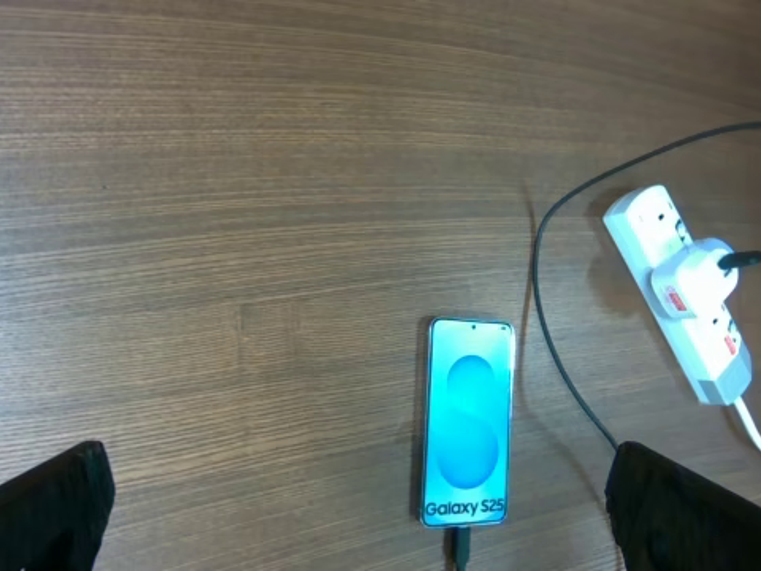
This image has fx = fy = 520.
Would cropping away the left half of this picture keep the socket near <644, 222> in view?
Yes.
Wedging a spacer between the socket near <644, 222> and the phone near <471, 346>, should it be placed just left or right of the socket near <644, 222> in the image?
Left.
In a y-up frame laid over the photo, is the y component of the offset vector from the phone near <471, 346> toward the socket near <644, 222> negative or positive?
Positive.
